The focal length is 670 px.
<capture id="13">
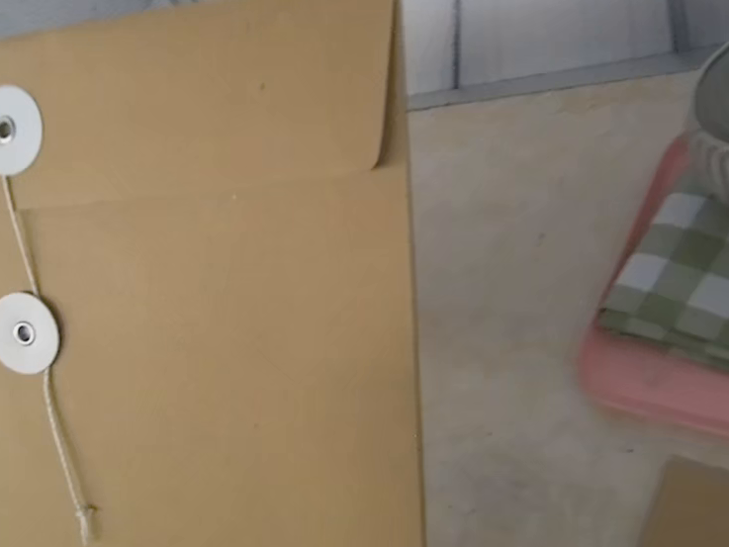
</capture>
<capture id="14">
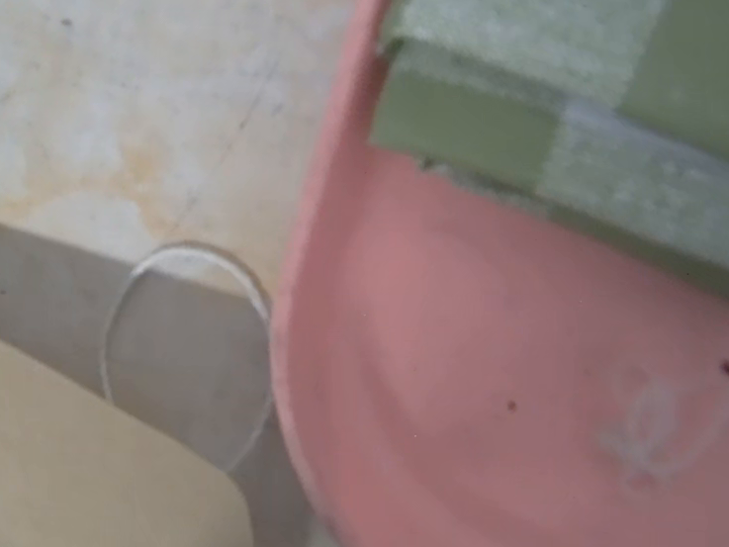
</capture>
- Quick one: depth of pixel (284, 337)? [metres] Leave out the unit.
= 0.087
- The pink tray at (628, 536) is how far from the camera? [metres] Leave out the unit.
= 0.085
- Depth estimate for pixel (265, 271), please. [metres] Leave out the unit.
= 0.098
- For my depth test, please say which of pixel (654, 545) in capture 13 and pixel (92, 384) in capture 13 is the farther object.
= pixel (654, 545) in capture 13
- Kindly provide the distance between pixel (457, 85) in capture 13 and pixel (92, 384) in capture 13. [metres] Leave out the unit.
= 0.597
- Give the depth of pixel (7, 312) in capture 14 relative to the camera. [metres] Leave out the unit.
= 0.111
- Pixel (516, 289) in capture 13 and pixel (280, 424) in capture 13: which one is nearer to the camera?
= pixel (280, 424) in capture 13
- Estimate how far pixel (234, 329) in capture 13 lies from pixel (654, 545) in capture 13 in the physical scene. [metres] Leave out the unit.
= 0.302
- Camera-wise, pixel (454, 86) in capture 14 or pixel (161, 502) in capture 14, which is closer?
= pixel (454, 86) in capture 14
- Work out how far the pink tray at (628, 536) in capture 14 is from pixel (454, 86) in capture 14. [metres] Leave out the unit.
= 0.055
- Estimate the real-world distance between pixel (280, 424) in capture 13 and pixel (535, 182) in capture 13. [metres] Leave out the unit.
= 0.438
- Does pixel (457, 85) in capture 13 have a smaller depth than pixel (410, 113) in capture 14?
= no
